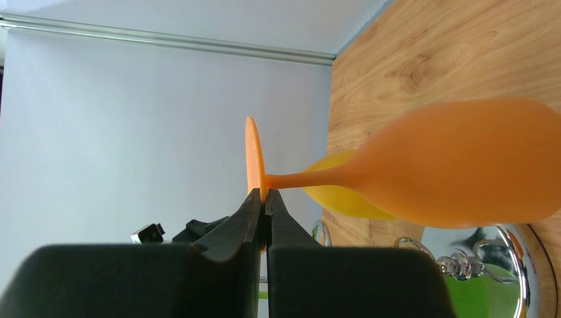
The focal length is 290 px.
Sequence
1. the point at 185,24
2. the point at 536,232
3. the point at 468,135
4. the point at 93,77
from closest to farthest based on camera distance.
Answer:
the point at 468,135, the point at 536,232, the point at 185,24, the point at 93,77

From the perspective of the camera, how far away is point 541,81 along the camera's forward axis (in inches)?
9.63

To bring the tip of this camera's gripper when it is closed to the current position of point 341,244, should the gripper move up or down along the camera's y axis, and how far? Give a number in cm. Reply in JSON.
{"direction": "down", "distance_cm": 18.7}

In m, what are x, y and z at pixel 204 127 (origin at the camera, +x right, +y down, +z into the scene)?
(-0.221, -0.090, 0.862)

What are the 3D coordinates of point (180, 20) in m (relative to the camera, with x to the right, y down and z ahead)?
(-0.253, -0.355, 0.736)

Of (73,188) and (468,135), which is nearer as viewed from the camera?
(468,135)

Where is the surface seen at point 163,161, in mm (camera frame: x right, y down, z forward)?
(-343, 14, 849)

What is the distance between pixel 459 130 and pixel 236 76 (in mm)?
791

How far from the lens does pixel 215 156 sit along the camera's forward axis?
2.846 feet

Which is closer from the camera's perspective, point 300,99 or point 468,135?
point 468,135

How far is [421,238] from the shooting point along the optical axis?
371 millimetres

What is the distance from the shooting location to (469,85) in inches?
12.72

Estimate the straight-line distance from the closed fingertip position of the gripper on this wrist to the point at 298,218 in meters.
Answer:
0.767

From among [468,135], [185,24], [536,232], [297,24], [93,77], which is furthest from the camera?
[93,77]

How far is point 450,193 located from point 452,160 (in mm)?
17

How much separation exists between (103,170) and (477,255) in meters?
0.900

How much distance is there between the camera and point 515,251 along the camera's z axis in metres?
0.238

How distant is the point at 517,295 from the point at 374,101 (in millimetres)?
399

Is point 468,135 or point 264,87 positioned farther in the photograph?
point 264,87

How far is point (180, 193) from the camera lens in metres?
0.857

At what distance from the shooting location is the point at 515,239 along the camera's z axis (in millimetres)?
241

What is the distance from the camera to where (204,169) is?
2.834ft

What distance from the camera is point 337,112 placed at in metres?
0.777

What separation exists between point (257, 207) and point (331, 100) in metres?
0.769

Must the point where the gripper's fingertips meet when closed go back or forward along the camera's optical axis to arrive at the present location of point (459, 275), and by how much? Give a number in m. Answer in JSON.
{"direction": "forward", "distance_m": 0.134}

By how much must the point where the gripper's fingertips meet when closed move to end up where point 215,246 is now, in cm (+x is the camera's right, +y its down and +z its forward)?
(-1.0, 0.4, -7.5)

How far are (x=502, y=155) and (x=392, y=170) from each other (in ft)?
0.168
